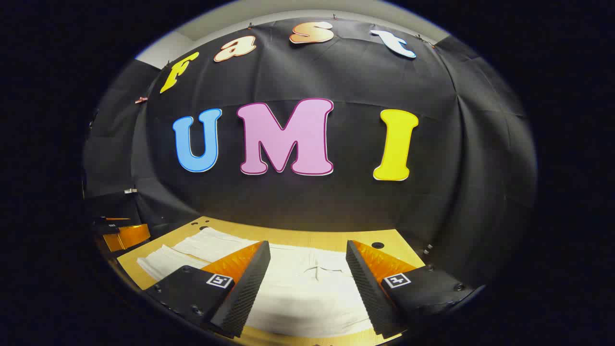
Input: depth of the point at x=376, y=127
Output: Approx. 52.6 centimeters
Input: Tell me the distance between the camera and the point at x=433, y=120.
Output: Approx. 49.3 centimeters
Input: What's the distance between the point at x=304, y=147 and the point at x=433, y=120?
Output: Approx. 62.5 centimeters
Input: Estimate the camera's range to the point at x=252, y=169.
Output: Approx. 59.9 centimeters
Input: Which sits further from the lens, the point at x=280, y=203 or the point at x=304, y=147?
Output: The point at x=280, y=203
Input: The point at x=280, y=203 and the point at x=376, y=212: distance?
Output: Approx. 42.5 centimeters
